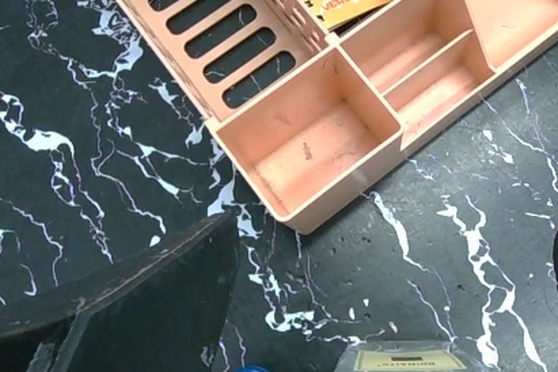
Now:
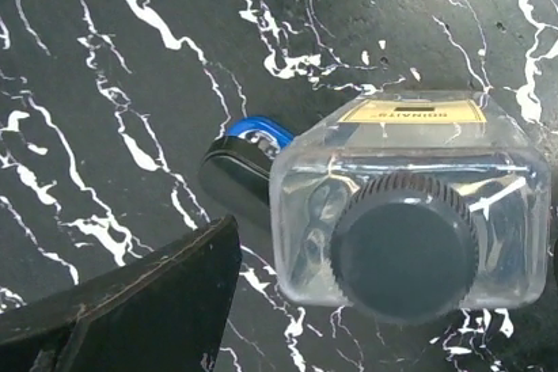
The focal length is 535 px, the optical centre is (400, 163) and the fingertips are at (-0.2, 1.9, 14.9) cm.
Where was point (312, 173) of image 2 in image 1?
out of view
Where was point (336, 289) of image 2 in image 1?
out of view
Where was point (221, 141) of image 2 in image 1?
out of view
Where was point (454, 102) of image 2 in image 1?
[431, 351]
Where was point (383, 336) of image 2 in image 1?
out of view
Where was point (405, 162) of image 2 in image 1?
out of view
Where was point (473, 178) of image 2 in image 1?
out of view
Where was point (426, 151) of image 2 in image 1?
out of view
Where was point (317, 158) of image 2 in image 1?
out of view
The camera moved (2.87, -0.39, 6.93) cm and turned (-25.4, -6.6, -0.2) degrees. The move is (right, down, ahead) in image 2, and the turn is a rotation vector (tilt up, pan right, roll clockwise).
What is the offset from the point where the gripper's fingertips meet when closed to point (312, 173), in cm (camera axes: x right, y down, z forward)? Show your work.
Same point in image 1: out of view, so can't triangulate
Depth ≈ 13.7 cm
Right of the camera = (x - centre x) · depth / focal length = (312 - 400) · 13.7 / 535 = -2.3 cm
Down from the camera = (y - centre y) · depth / focal length = (173 - 163) · 13.7 / 535 = 0.3 cm
Offset = (right, down, depth) - fingertips = (-2.3, 0.3, 13.7) - (-0.2, 1.9, 14.9) = (-2.1, -1.6, -1.2) cm
Between the fingers? no
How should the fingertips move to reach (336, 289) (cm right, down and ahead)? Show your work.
Same point in image 1: out of view, so can't triangulate
Depth ≈ 14.2 cm
Right of the camera = (x - centre x) · depth / focal length = (336 - 400) · 14.2 / 535 = -1.7 cm
Down from the camera = (y - centre y) · depth / focal length = (289 - 163) · 14.2 / 535 = 3.3 cm
Offset = (right, down, depth) - fingertips = (-1.7, 3.3, 14.2) - (-0.2, 1.9, 14.9) = (-1.5, 1.4, -0.7) cm
Between the fingers? yes
